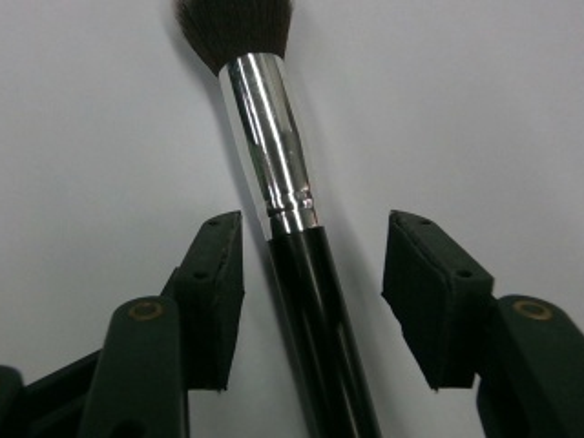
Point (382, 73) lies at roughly 13.8 centimetres from the camera.
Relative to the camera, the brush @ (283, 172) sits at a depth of 9.1 centimetres.
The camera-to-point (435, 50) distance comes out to 14.4 centimetres.
